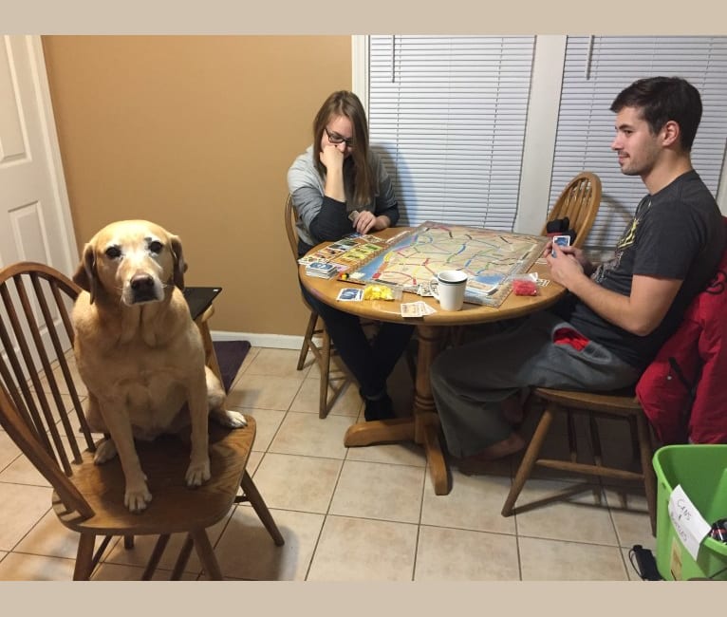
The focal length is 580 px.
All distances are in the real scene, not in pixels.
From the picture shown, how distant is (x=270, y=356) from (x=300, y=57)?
4.71ft

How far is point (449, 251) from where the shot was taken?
2152mm

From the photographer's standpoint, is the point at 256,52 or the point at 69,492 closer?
the point at 69,492

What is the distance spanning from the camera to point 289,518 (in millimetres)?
1913

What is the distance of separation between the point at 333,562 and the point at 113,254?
111cm

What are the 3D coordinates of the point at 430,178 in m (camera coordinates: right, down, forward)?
(0.30, -0.59, 2.63)

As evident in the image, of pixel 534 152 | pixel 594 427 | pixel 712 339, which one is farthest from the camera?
pixel 534 152

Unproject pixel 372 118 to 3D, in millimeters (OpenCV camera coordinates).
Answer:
(40, -854, 2590)

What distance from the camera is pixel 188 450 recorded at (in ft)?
4.94

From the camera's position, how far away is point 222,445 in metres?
1.52

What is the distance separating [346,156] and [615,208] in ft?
3.85

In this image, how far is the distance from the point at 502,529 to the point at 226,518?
906 millimetres

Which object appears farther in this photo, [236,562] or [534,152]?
[534,152]

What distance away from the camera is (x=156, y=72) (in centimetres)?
266

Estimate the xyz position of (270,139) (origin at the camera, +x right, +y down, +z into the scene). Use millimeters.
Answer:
(-429, -786, 2680)

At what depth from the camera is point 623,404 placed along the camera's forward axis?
1.72 meters

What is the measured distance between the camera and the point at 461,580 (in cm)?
169

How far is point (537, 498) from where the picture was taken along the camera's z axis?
1.99 metres

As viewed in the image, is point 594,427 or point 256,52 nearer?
point 594,427

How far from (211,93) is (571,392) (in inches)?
79.8

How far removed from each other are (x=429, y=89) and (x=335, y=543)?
1850 millimetres

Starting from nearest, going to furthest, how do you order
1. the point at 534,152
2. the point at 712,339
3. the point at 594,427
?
the point at 712,339, the point at 594,427, the point at 534,152

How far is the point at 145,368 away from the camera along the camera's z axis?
4.25 ft
